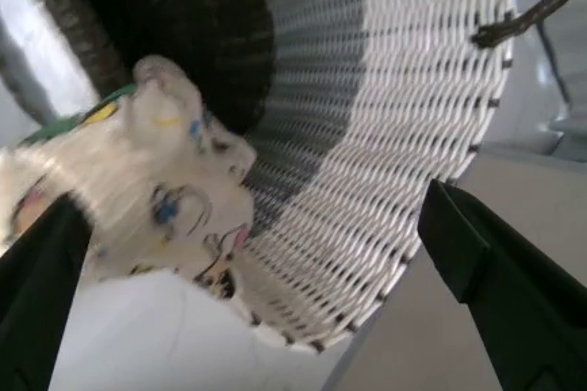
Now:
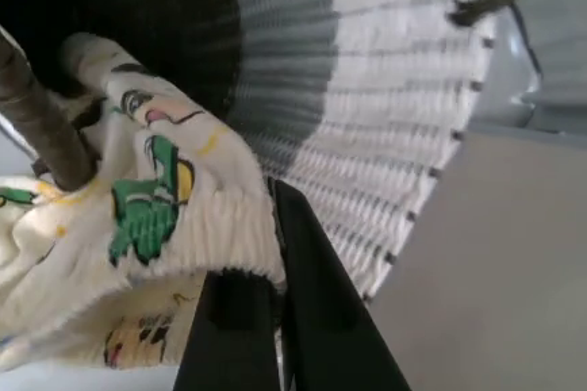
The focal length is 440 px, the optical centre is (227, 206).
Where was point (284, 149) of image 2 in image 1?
[309, 158]
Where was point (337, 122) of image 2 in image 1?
[361, 133]
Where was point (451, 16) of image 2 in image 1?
[472, 39]
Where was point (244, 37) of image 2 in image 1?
[276, 52]
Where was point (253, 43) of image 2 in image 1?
[285, 59]
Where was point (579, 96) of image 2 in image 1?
out of view
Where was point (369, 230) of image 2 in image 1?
[388, 234]
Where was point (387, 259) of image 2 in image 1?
[403, 260]
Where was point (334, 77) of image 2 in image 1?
[360, 92]
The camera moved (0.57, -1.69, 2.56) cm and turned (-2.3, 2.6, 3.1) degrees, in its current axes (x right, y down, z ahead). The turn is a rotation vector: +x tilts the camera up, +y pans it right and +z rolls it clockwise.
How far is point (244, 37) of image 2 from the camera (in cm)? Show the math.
In image 1: (276, 52)
Lens distortion: small
Corrected for the turn = (276, 52) rotated by (2.3, -2.6, -3.1) degrees = (248, 31)
Parallax in y = 31 - 37 = -6 px, too small to triangulate
Estimated depth ≈ 52.8 cm
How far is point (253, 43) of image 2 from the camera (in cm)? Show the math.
In image 1: (285, 59)
Lens distortion: small
Corrected for the turn = (285, 59) rotated by (2.3, -2.6, -3.1) degrees = (257, 37)
Parallax in y = 37 - 43 = -6 px, too small to triangulate
Estimated depth ≈ 51.7 cm
